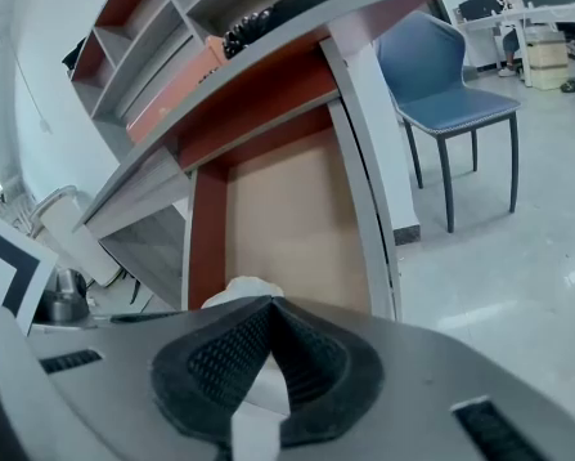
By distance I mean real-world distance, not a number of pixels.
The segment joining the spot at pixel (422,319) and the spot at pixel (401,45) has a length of 105 cm.
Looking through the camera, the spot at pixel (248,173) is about 25 cm away.
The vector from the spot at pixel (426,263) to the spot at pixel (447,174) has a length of 33 cm.
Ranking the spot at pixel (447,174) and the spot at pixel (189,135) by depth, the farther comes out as the spot at pixel (447,174).
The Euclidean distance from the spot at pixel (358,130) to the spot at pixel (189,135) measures 19 cm.
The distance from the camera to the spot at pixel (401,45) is 53 cm.
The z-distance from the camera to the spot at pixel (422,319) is 56 cm.
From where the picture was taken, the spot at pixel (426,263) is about 66 cm away.
